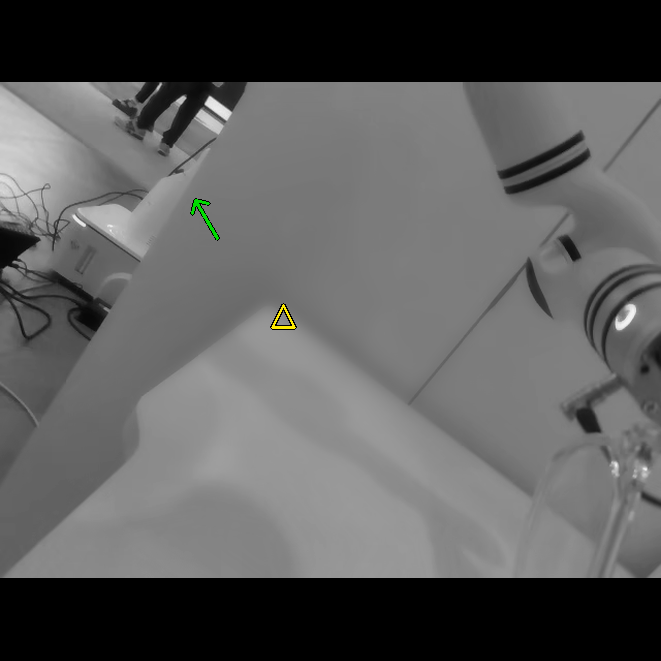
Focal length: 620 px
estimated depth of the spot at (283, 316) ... 756 millimetres
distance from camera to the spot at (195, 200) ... 774 millimetres
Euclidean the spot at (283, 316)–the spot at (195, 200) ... 181 millimetres
